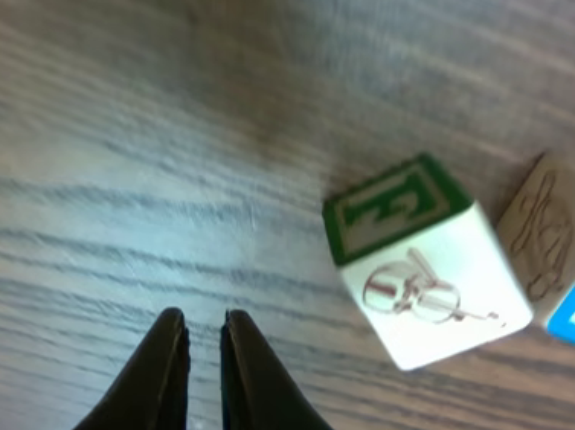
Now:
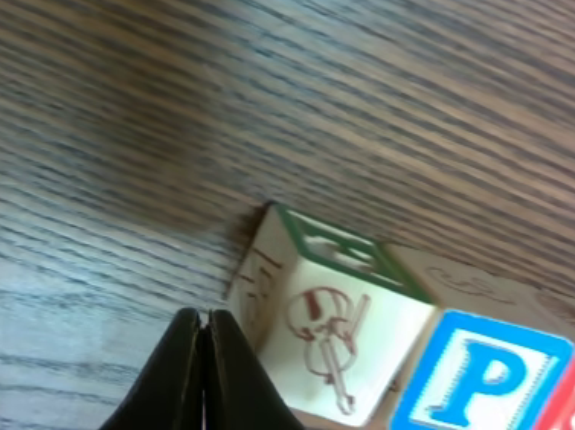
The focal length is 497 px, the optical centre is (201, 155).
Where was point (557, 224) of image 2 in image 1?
out of view
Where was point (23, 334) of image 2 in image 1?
[184, 241]
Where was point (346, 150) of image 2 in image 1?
[520, 66]
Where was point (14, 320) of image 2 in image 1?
[176, 228]
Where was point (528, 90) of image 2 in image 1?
out of view
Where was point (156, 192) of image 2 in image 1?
[316, 110]
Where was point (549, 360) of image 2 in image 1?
out of view
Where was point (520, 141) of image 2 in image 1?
out of view
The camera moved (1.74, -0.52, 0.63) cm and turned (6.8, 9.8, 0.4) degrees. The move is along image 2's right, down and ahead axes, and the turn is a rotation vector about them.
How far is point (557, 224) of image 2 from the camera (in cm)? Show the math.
Same point in image 1: out of view, so can't triangulate
Depth ≈ 12.3 cm
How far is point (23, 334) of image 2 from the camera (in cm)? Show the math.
Same point in image 1: (184, 241)
Lens distortion: small
Without the rotation = (184, 241) rotated by (-6.8, -9.8, -0.4) degrees = (97, 306)
Disparity in x = 97 − 23 = 74 px
Pixels from centre = 97 − 201 = -104 px
Depth = (focal length × move right − pixels from centre × move ahead) ÷ disparity = (497 × 1.74 − (-104) × 0.63) ÷ 74 = (864.78 − (-65.52)) ÷ 74 = 930.3 ÷ 74 = 12.6 cm
